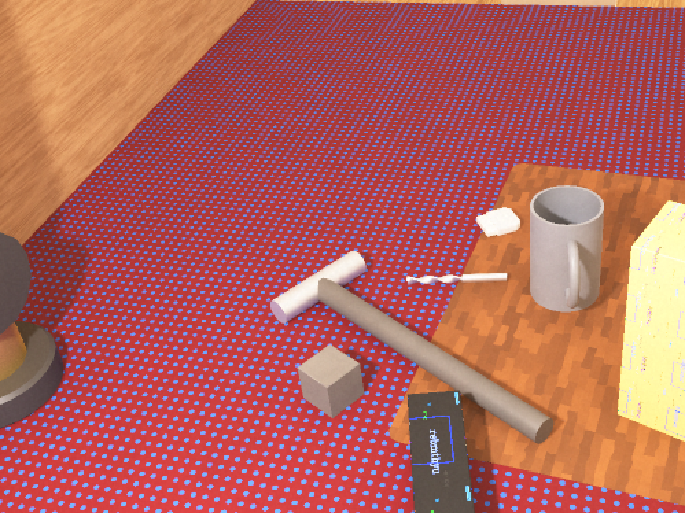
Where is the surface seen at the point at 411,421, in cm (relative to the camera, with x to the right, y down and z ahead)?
(5.8, 13.9, 78.1)

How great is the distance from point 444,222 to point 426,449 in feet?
1.23

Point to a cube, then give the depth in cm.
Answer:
(331, 380), 83.0 cm

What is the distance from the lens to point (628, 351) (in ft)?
2.50

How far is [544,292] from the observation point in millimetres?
922

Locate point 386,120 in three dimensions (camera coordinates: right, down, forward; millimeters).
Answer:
(61, -187, 1279)

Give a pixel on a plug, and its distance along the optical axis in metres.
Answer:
(498,222), 1.036 metres

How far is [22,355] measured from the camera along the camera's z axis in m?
0.91

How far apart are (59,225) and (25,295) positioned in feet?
1.00

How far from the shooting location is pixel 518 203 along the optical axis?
1082mm

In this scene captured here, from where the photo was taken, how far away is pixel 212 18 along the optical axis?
5.038 ft

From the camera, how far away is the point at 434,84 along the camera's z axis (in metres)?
1.35

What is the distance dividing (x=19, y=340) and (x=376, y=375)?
345 millimetres

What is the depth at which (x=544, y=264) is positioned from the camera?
0.90m

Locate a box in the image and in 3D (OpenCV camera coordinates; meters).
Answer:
[444, 502], at (0.078, 0.188, 0.711)

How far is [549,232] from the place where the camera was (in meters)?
0.87
